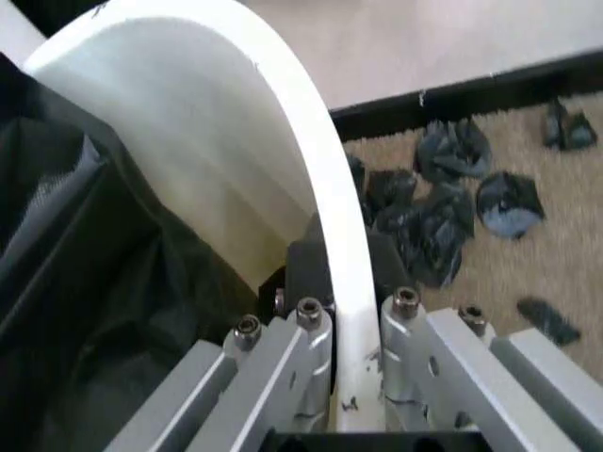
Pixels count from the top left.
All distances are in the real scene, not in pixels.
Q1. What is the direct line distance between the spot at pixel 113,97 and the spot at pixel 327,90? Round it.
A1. ~28 cm

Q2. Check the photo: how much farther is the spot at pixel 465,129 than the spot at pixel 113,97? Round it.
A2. ~24 cm

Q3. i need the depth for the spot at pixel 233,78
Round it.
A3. ~13 cm

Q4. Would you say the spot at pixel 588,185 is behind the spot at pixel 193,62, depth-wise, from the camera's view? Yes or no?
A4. Yes

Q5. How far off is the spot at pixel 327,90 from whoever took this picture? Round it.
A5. ~40 cm

